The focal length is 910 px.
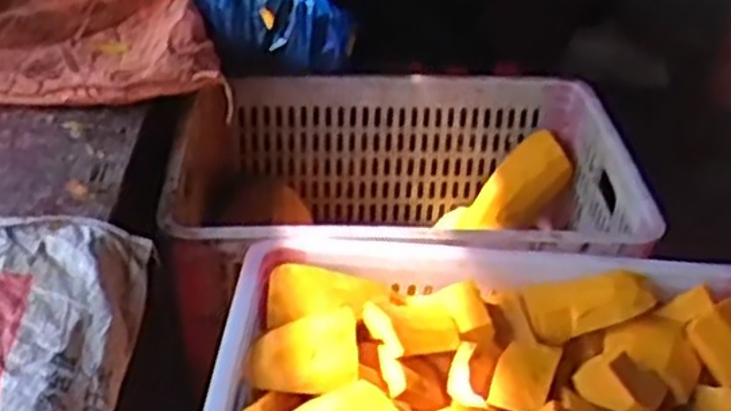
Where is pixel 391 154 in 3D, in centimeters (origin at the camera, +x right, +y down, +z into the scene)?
(3.4, -6.9, 122.1)

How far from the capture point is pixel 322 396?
719 mm

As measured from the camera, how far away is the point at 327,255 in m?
0.877

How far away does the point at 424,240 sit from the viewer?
878mm

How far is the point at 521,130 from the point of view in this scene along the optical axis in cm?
120.2

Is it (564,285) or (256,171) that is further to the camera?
(256,171)

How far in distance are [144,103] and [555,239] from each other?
18.02 inches

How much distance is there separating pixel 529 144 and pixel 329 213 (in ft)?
0.995

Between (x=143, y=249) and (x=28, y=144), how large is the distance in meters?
0.196

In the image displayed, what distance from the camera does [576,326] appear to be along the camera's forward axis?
32.55 inches

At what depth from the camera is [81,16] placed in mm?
1126

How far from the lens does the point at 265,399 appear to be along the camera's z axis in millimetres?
727

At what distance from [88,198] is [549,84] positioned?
0.582m

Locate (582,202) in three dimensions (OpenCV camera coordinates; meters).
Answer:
(0.271, -0.003, 1.136)

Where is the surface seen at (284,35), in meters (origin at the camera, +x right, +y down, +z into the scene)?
(-0.098, -0.206, 1.102)

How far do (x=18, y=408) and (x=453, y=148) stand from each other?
0.714m

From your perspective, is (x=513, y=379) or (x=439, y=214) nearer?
(x=513, y=379)

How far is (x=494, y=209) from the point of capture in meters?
1.128

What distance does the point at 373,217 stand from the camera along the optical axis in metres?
1.274

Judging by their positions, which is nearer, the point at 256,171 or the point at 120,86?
the point at 120,86

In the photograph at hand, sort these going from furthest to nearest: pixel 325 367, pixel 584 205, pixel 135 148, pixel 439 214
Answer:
pixel 439 214 → pixel 584 205 → pixel 135 148 → pixel 325 367

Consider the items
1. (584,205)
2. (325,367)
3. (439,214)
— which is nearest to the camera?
(325,367)

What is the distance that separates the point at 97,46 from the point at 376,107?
0.351 m
